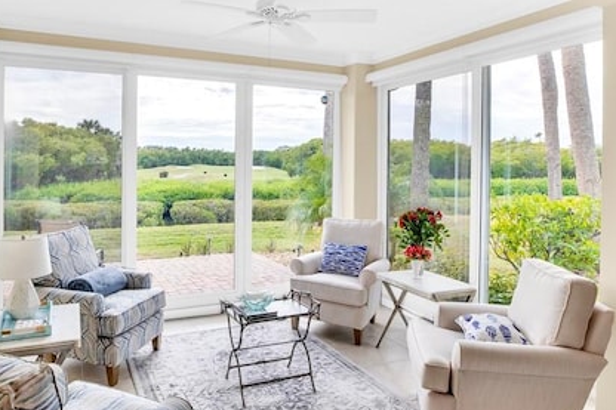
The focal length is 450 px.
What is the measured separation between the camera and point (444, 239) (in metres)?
4.42

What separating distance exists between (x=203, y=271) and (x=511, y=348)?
9.95 ft

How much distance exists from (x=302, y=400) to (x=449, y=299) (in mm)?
1420

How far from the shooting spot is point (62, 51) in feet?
11.6

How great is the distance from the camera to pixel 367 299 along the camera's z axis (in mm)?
3973

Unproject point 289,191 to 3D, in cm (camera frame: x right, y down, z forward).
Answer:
(-23, -16, 504)

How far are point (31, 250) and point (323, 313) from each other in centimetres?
239

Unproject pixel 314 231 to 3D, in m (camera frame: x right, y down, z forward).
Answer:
(0.05, 0.29, 5.19)

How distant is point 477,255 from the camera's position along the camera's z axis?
412 centimetres

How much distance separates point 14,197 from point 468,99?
13.4 feet

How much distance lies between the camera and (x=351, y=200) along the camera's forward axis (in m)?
5.13

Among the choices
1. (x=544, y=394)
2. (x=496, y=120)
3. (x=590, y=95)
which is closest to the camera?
(x=544, y=394)

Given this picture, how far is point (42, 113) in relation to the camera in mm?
3624

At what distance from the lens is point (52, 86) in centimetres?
365

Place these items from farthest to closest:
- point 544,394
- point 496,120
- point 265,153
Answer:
point 265,153, point 496,120, point 544,394

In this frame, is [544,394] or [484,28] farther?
[484,28]

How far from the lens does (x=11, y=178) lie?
140 inches

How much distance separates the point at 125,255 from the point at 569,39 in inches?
156

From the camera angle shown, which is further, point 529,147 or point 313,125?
point 313,125

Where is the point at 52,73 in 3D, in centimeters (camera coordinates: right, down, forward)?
(-227, -117, 364)

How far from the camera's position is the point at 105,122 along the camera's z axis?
3.91 metres

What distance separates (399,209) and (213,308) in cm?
221

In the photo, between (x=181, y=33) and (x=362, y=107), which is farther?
(x=362, y=107)
